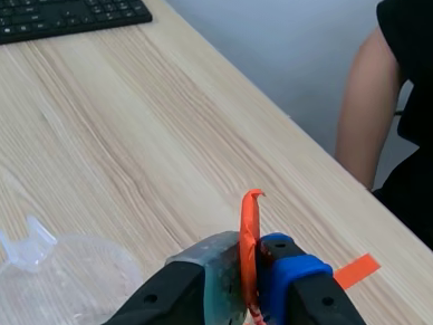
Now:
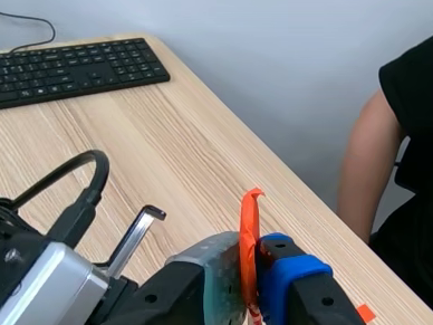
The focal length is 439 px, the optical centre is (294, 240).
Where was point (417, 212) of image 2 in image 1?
[423, 162]
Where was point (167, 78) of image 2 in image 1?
[150, 18]
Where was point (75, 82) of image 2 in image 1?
[46, 21]
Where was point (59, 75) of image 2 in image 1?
[28, 13]
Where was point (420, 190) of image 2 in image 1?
[423, 141]
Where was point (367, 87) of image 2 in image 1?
[368, 29]
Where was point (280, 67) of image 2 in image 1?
[273, 8]
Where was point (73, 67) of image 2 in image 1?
[43, 5]
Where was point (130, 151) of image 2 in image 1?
[108, 94]
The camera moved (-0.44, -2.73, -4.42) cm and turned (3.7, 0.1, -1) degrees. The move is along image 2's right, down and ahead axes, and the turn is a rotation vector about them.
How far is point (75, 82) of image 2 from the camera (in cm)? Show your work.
Match in image 1: (46, 21)
Lens distortion: too large to triangulate
Estimated depth ≈ 63.7 cm
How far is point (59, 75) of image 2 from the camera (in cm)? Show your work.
Match in image 1: (28, 13)
Lens distortion: too large to triangulate
Estimated depth ≈ 63.8 cm
